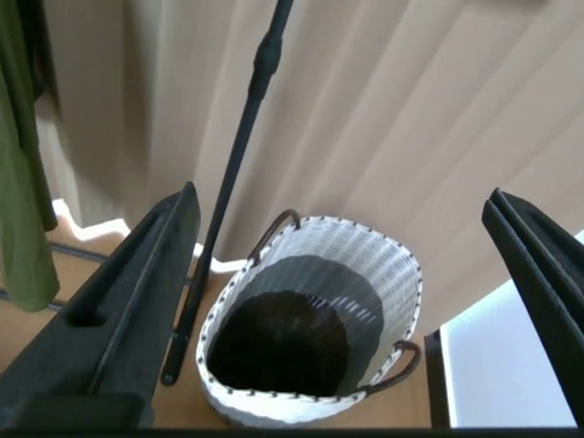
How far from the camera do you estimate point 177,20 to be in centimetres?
74.8

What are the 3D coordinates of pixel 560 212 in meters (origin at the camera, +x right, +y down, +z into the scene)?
(0.639, -0.016, 0.899)

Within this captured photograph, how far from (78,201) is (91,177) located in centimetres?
11.1

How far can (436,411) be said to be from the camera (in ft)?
4.031

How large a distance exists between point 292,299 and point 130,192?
1.779 feet

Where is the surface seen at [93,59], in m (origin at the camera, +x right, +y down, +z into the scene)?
(-0.391, -0.316, 0.801)

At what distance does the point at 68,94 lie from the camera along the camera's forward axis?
0.848 meters

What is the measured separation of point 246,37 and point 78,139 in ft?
1.585

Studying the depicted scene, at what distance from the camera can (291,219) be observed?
930 mm

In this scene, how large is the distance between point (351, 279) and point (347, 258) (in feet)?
0.257

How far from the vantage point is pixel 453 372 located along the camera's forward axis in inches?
47.80

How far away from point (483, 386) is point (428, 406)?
24.6 cm

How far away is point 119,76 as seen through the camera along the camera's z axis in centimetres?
83.9

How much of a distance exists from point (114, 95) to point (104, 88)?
0.025 m

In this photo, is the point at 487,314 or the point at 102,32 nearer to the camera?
the point at 102,32

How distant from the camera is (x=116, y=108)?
0.902 meters

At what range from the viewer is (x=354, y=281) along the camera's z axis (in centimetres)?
106.7

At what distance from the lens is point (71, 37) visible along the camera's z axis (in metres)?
0.755

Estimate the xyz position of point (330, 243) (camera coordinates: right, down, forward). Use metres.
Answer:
(0.097, 0.063, 0.979)

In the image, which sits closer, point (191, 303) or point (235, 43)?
point (235, 43)

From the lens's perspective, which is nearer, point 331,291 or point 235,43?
point 235,43
